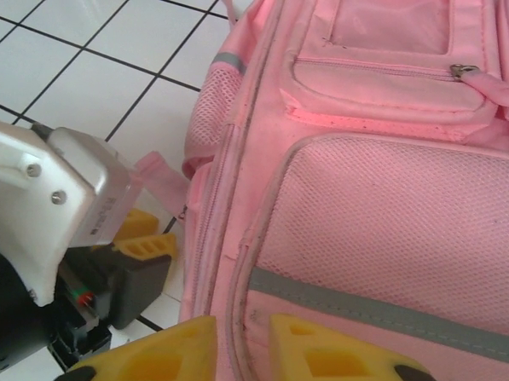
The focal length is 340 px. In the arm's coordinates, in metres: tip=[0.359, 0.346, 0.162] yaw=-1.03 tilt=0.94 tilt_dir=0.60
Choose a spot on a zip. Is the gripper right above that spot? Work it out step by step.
Zip: pixel (432, 74)
Spot straight below the gripper: (249, 342)
Error right in the image ~ 0.099 m
Error up in the image ~ 0.130 m
Image right, in the arm's axes = (cos(yaw), sin(yaw)) = (cos(-1.03), sin(-1.03)) = (0.515, -0.857)
Image up, in the arm's axes = (-sin(yaw), cos(yaw)) = (0.857, 0.515)
Move = error right * image right + error up * image up = 0.099 * (0.515, -0.857) + 0.130 * (0.857, 0.515) = (0.162, -0.018) m
New position = tip + move = (0.359, 0.346) + (0.162, -0.018) = (0.521, 0.328) m
Length of the move = sqrt(0.162**2 + (-0.018)**2) = 0.163 m
Lined up (within 0.02 m)? 0.163 >= 0.02, so no
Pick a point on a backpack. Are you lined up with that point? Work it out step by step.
Backpack: pixel (343, 206)
Spot straight below the gripper: (249, 342)
Error right in the image ~ 0.040 m
Error up in the image ~ 0.054 m
Image right, in the arm's axes = (cos(yaw), sin(yaw)) = (cos(-1.03), sin(-1.03)) = (0.515, -0.857)
Image up, in the arm's axes = (-sin(yaw), cos(yaw)) = (0.857, 0.515)
Move = error right * image right + error up * image up = 0.040 * (0.515, -0.857) + 0.054 * (0.857, 0.515) = (0.067, -0.006) m
New position = tip + move = (0.359, 0.346) + (0.067, -0.006) = (0.426, 0.340) m
Length of the move = sqrt(0.067**2 + (-0.006)**2) = 0.067 m
Lined up (within 0.02 m)? 0.067 >= 0.02, so no
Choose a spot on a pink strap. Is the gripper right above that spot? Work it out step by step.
Pink strap: pixel (164, 183)
Spot straight below the gripper: (249, 342)
Error right in the image ~ -0.075 m
Error up in the image ~ 0.136 m
Image right, in the arm's axes = (cos(yaw), sin(yaw)) = (cos(-1.03), sin(-1.03)) = (0.515, -0.857)
Image up, in the arm's axes = (-sin(yaw), cos(yaw)) = (0.857, 0.515)
Move = error right * image right + error up * image up = -0.075 * (0.515, -0.857) + 0.136 * (0.857, 0.515) = (0.078, 0.134) m
New position = tip + move = (0.359, 0.346) + (0.078, 0.134) = (0.437, 0.480) m
Length of the move = sqrt(0.078**2 + 0.134**2) = 0.155 m
Lined up (within 0.02 m)? 0.155 >= 0.02, so no
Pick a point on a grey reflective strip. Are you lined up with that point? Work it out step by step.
Grey reflective strip: pixel (223, 57)
Spot straight below the gripper: (249, 342)
Error right in the image ~ -0.018 m
Error up in the image ~ 0.202 m
Image right, in the arm's axes = (cos(yaw), sin(yaw)) = (cos(-1.03), sin(-1.03)) = (0.515, -0.857)
Image up, in the arm's axes = (-sin(yaw), cos(yaw)) = (0.857, 0.515)
Move = error right * image right + error up * image up = -0.018 * (0.515, -0.857) + 0.202 * (0.857, 0.515) = (0.164, 0.119) m
New position = tip + move = (0.359, 0.346) + (0.164, 0.119) = (0.523, 0.465) m
Length of the move = sqrt(0.164**2 + 0.119**2) = 0.203 m
Lined up (within 0.02 m)? 0.203 >= 0.02, so no
